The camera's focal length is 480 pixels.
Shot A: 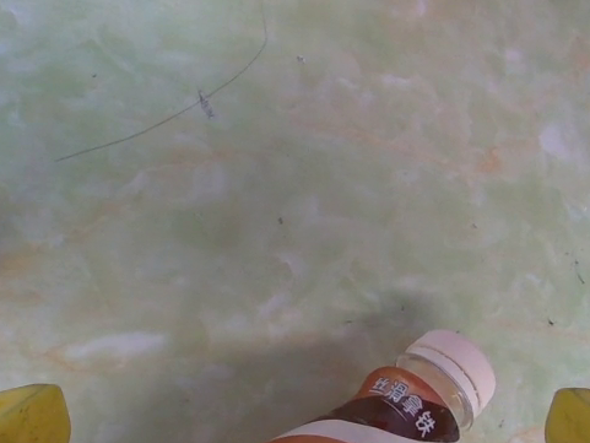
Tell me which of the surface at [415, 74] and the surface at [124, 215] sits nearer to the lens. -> the surface at [124, 215]
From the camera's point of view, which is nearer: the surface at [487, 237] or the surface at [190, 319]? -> the surface at [190, 319]
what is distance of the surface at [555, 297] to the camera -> 222mm
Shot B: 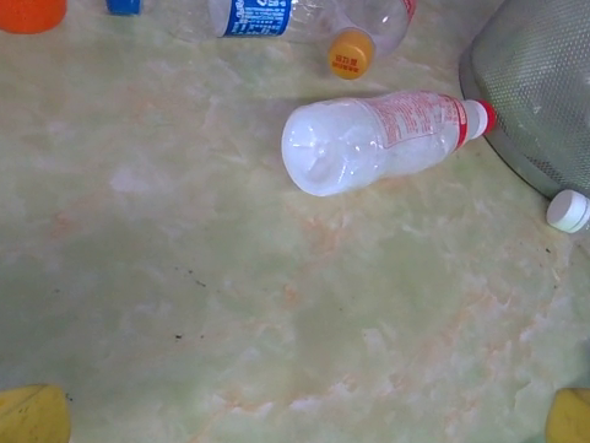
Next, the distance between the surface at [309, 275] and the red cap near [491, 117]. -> 221mm
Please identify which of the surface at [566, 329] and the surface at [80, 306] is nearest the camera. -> the surface at [80, 306]
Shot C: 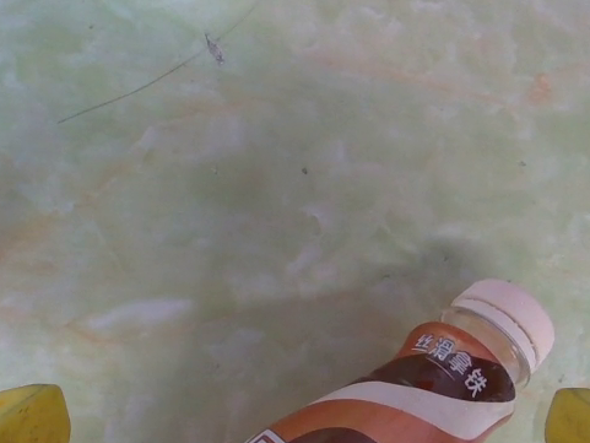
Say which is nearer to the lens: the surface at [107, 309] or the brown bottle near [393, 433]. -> the brown bottle near [393, 433]
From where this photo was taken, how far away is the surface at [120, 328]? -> 144mm
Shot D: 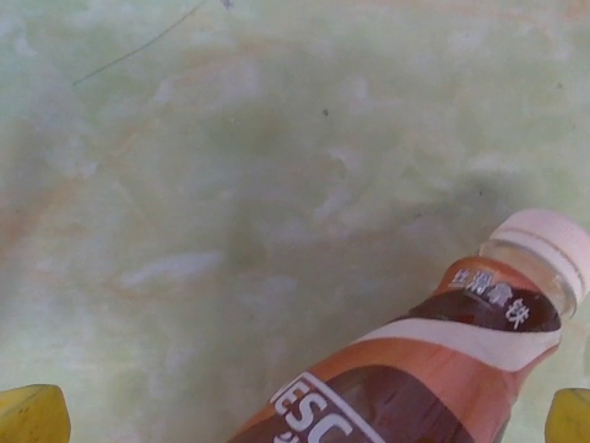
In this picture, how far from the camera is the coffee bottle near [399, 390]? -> 111mm
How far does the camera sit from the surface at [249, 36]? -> 156mm
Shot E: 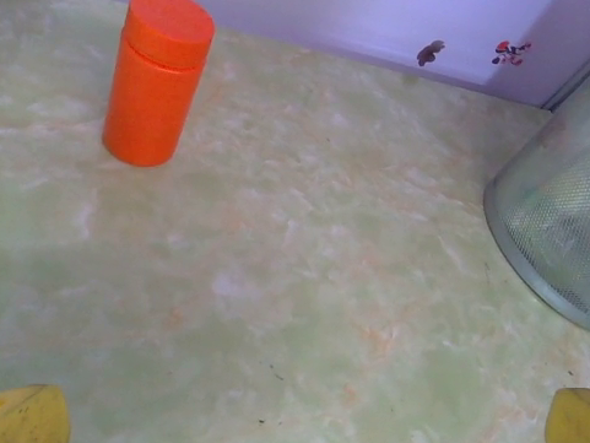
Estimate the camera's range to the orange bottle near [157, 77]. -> 290mm
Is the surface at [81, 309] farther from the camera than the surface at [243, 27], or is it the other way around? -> the surface at [243, 27]
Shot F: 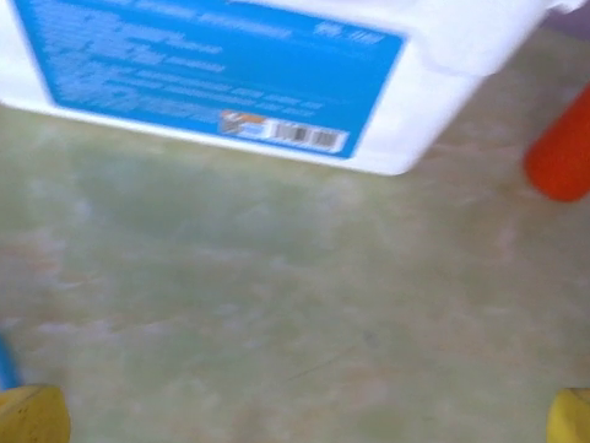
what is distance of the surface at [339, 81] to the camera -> 246mm
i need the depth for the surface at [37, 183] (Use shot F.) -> 279mm
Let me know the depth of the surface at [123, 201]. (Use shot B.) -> 255mm
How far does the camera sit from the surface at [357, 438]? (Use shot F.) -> 239mm
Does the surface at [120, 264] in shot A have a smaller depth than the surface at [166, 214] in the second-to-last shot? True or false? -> true
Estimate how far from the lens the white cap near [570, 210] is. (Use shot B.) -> 377mm
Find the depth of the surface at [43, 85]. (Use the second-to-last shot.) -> 355mm
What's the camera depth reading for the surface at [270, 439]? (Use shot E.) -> 271mm
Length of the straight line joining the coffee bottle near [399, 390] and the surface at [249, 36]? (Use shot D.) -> 116mm
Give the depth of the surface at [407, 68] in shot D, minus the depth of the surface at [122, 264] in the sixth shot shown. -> -98mm
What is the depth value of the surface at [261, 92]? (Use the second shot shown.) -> 333mm
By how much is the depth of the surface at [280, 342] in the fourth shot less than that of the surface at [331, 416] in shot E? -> 144mm
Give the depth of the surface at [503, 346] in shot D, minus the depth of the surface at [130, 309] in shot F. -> -129mm
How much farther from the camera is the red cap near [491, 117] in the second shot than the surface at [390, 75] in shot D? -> 227mm
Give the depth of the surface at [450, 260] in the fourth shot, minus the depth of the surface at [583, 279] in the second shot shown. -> -218mm
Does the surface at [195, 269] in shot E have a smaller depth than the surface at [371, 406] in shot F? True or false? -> false
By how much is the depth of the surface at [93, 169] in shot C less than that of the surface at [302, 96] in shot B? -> 201mm
